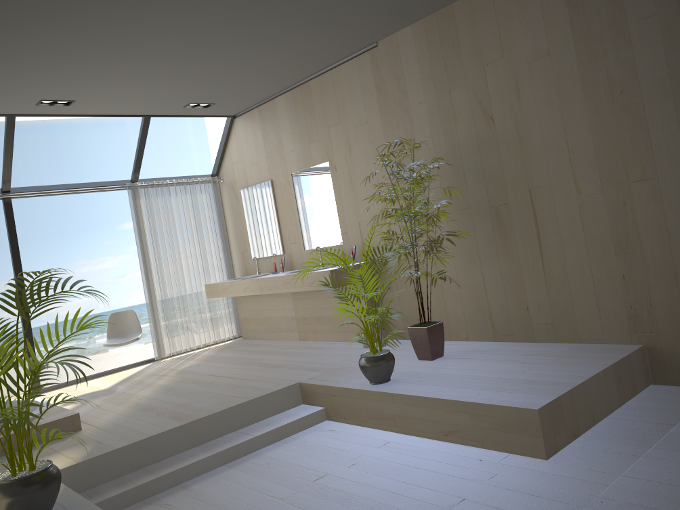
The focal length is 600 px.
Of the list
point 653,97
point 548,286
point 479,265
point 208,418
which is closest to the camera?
point 653,97

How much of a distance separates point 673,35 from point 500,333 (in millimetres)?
2472

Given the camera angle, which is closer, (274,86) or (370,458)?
(370,458)

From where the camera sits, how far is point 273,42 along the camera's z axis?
16.1ft

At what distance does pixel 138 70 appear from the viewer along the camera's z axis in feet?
16.5

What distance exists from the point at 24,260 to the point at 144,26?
43.7 ft

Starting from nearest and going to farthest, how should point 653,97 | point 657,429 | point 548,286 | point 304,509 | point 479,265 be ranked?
point 304,509, point 657,429, point 653,97, point 548,286, point 479,265

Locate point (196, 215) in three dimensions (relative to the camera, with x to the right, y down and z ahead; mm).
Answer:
(-1804, -494, 7493)

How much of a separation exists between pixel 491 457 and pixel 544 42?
2.83m

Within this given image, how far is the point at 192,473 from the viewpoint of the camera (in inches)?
150

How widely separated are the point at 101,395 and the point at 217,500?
2.69 meters

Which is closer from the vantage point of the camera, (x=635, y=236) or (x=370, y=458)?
(x=370, y=458)

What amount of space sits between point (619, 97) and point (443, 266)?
6.50 ft

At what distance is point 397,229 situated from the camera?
18.2 feet

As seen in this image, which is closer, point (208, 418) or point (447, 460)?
point (447, 460)

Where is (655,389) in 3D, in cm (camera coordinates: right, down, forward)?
(204, 86, 394)

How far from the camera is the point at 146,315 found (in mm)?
16842

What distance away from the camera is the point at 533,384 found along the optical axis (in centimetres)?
360

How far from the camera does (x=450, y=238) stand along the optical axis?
201 inches

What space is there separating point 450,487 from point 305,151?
4128 mm

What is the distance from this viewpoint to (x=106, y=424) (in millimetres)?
4465

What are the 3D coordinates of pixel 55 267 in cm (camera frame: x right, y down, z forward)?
(-750, 33, 1584)

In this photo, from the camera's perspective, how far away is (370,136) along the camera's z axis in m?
5.62
